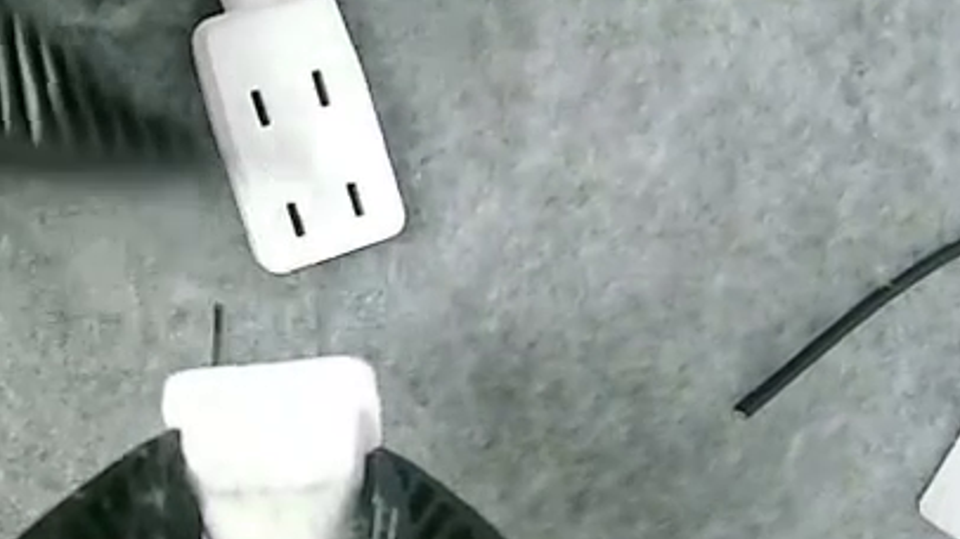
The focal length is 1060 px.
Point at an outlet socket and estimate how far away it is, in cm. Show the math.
Position in the image: (301, 135)
Edge pixels: (214, 136), (367, 87)
Size in the image = √((367 - 214)² + (136 - 87)²) = 161 px
Actual size ≈ 3.0 cm
Distance = focal length × actual size / size in the image = 1060 × 3.0 / 161 = 19.8 cm
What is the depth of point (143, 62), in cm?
20.8
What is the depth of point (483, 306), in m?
0.229
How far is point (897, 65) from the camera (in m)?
0.232
